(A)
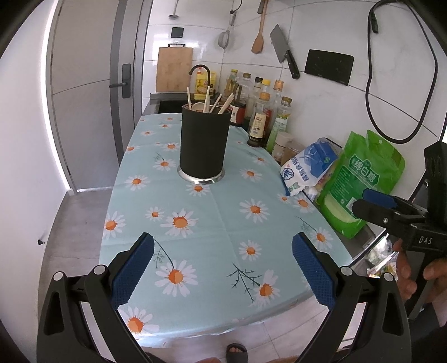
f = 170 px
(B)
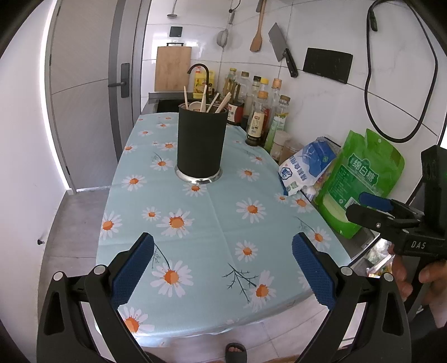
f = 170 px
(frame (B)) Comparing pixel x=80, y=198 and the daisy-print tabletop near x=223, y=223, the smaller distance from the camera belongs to the daisy-print tabletop near x=223, y=223.
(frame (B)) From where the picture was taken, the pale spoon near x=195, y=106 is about 37.2 centimetres away.
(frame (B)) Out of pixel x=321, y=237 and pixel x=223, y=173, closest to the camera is pixel x=321, y=237.
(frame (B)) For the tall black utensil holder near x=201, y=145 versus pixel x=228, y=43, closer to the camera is the tall black utensil holder near x=201, y=145.
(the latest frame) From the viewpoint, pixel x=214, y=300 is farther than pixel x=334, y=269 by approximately 13.8 centimetres.
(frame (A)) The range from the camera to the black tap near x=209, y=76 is 100.7 centimetres.
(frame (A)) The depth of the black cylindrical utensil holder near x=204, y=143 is 34.4 centimetres.
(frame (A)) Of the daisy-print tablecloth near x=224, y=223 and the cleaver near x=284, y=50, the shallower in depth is the daisy-print tablecloth.
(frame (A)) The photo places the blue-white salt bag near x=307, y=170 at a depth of 41.4 centimetres.
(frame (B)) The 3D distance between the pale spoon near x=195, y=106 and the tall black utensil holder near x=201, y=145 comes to 11.1 centimetres.
